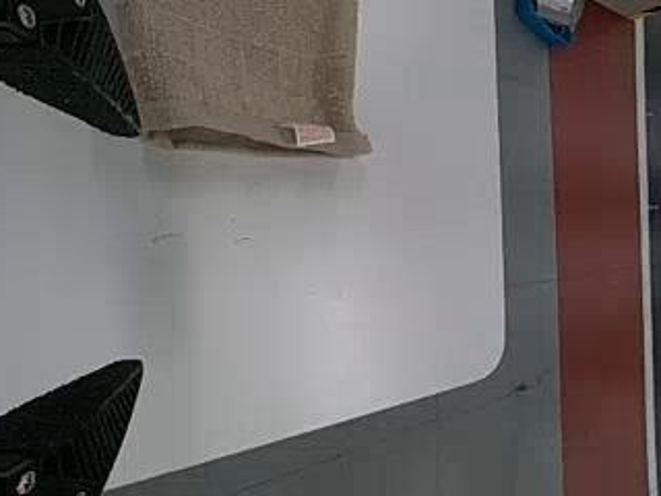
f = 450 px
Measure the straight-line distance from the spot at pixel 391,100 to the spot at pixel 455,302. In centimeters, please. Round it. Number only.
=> 18
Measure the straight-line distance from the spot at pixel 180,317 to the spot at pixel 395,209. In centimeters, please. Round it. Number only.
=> 19
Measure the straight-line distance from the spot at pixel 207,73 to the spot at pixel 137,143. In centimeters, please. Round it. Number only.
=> 6
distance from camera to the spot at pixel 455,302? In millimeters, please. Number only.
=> 403
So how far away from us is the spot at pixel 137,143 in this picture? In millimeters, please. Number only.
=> 255
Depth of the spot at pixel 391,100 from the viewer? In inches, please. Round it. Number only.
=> 14
